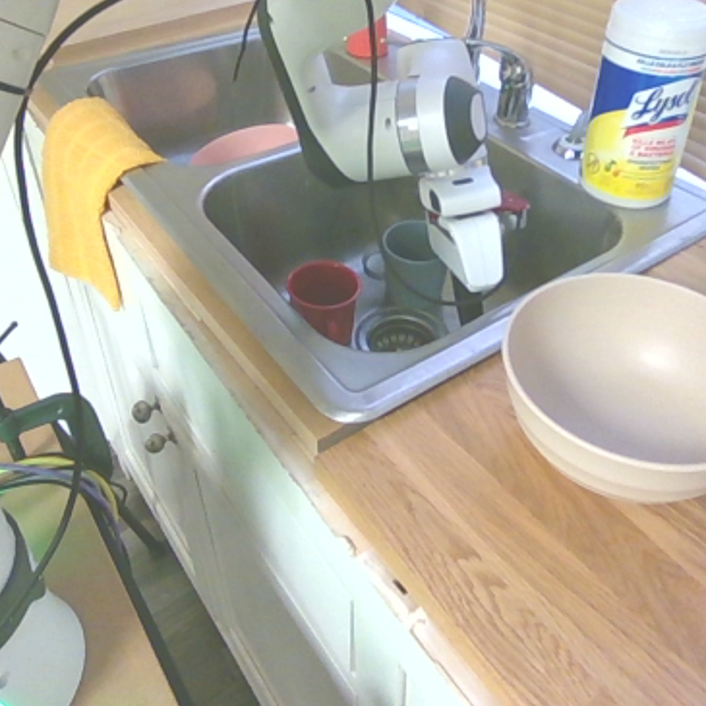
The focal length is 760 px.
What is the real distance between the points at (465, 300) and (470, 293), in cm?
1.1
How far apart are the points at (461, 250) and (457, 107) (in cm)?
14.8
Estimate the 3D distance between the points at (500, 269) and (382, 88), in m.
0.217
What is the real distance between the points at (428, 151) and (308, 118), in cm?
11.5
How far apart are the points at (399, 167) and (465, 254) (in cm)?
11.3
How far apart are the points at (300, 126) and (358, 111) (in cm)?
5.7
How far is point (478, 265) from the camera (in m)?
0.769
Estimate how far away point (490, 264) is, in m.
0.770
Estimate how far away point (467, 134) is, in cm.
70.8
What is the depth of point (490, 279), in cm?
77.3
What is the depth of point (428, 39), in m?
0.778
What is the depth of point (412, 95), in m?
0.708
